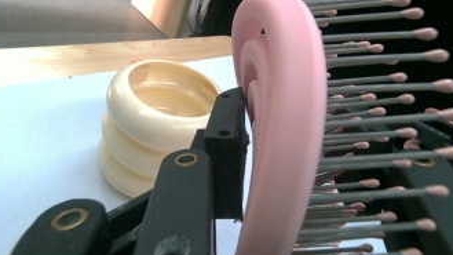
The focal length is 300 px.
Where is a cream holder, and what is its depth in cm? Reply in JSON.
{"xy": [163, 95], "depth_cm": 29.8}
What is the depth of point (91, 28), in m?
1.720
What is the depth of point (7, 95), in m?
0.302
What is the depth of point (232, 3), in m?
1.430
